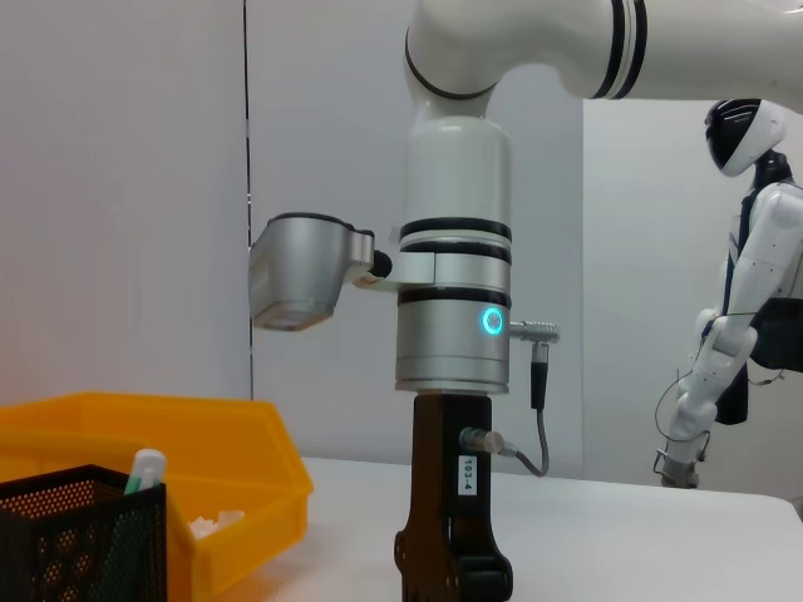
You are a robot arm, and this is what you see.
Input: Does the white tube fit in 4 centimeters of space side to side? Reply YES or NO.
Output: YES
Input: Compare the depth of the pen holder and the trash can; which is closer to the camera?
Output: Of the pen holder and the trash can, nearest the camera position is the pen holder.
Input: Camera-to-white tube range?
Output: From where the picture was taken, the white tube is about 38.6 centimeters away.
